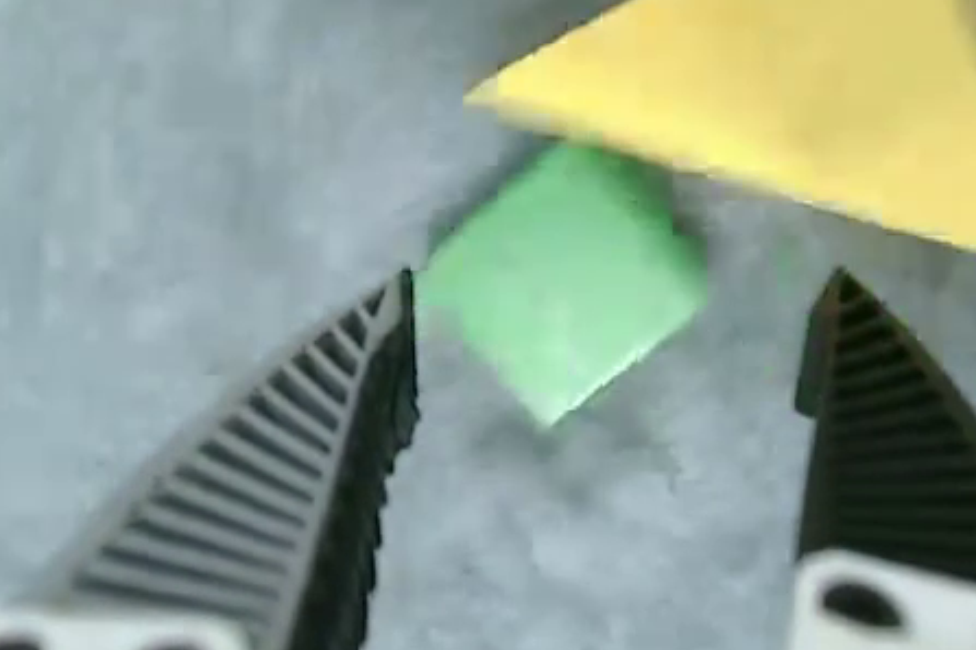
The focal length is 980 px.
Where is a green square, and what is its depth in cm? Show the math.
Pixel: (568, 275)
Edges: (477, 354), (670, 190)
Size in pixels = sqrt((670 - 477)^2 + (354 - 190)^2) = 253 px
Actual size ≈ 4.1 cm
Distance from the camera = focal length * actual size / size in pixels = 980 * 4.1 / 253 = 15.9 cm
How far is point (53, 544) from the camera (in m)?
0.193
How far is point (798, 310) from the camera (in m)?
0.159
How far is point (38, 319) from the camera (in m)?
0.181
